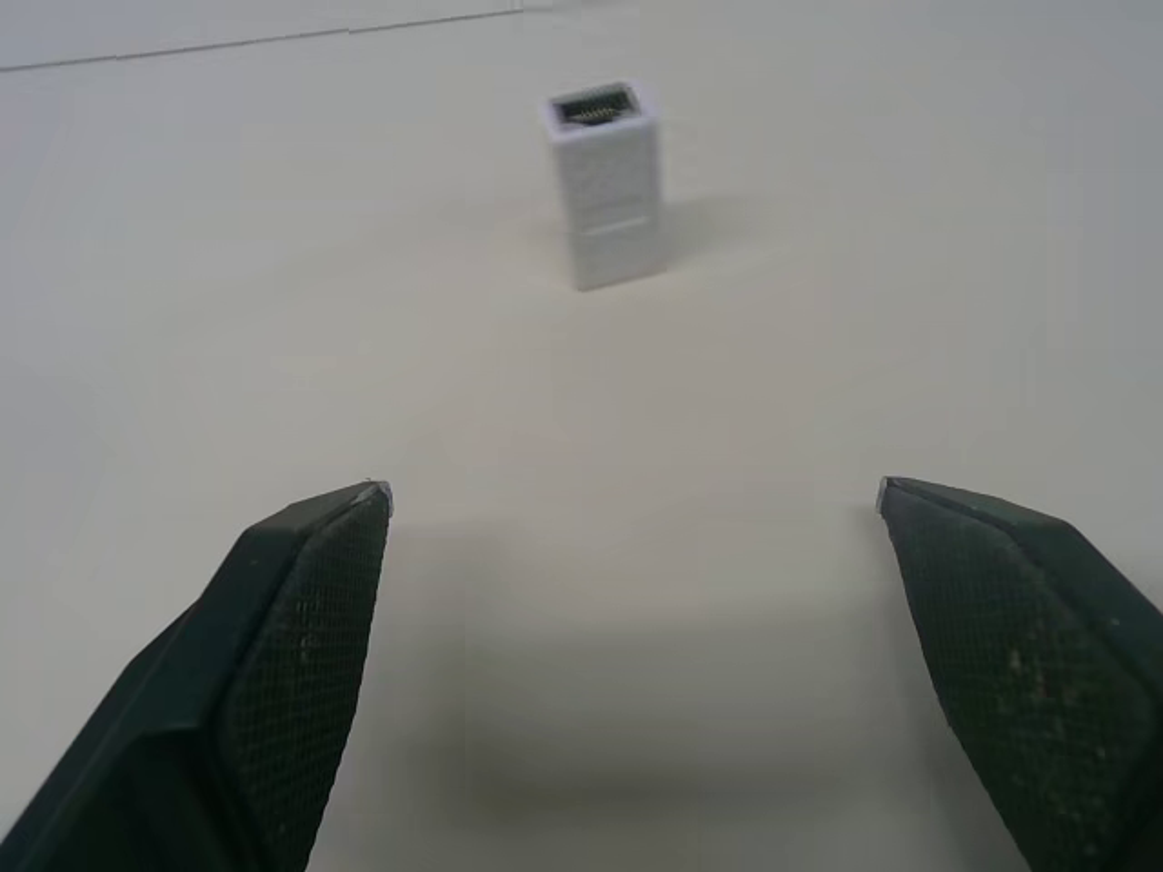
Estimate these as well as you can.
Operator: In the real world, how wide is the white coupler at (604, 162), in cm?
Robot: 1.7 centimeters
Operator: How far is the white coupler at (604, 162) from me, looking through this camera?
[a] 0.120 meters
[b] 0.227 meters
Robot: a
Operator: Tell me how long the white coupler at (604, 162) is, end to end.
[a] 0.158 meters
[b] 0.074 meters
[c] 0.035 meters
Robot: c
